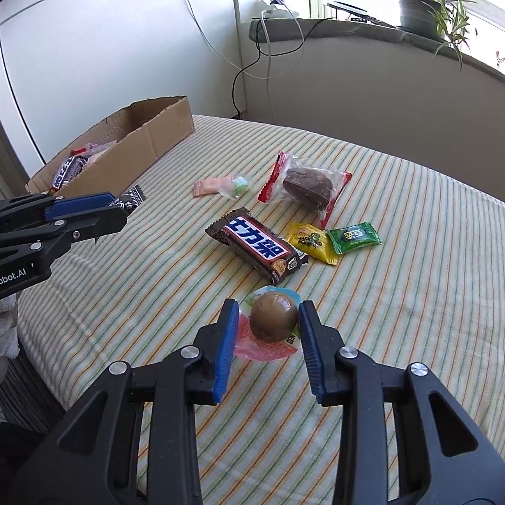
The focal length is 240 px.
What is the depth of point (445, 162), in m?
0.460
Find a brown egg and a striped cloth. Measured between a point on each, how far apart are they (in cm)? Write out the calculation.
Brown egg: pixel (274, 317), depth ≈ 11.1 cm
Striped cloth: pixel (464, 289), depth ≈ 14.8 cm
Difference across the image ≈ 16.3 cm
Depth difference = 14.8 − 11.1 = 3.7 cm
Total distance = √(difference across the image² + depth difference²) = √(16.3² + 3.7²) = 16.7 cm
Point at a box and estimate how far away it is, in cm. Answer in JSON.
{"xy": [148, 127], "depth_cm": 25.4}
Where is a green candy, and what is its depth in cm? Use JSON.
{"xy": [349, 238], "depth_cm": 18.6}
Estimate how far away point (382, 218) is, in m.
0.205
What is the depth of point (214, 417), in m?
0.114
